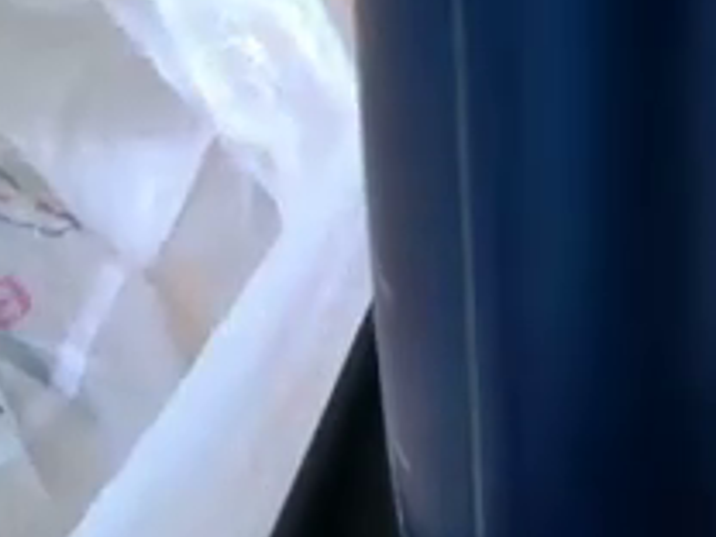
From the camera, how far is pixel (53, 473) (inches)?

12.0

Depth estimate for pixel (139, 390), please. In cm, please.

33.9

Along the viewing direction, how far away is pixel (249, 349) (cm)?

24.4

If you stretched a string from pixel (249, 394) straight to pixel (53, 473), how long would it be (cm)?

8.9

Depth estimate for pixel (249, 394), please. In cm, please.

24.3

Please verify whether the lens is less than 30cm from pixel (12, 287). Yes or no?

No

